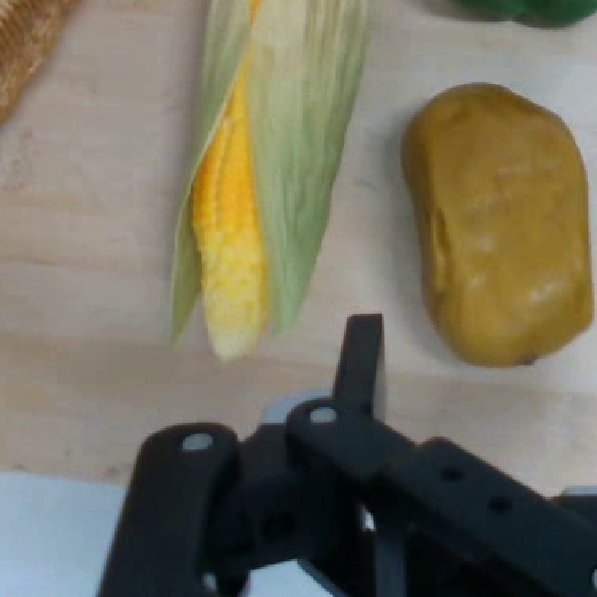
### If the image is split into two equal columns numbered 0 and 1 from the left, which holds the potato, column 0 or column 1?
Column 1

### Measuring x from the photo's centre, increasing to the left, is the potato's horizontal error negative or positive?
Negative

